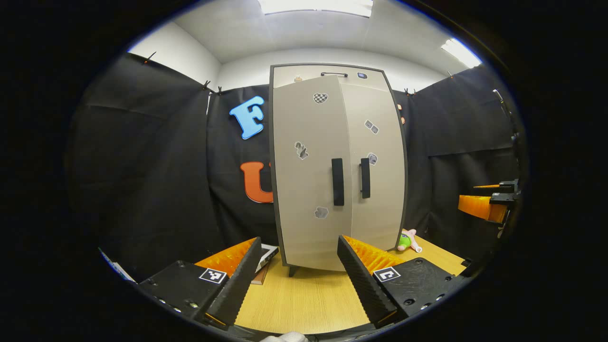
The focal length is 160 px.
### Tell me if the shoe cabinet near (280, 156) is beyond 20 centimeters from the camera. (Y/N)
Y

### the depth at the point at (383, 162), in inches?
18.8 inches

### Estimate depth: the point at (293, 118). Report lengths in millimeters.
459 millimeters

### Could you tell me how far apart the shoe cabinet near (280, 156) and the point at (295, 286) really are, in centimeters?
60.8 centimeters

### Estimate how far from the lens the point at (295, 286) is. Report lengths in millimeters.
477 millimeters

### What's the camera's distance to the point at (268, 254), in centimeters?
68.6 centimeters

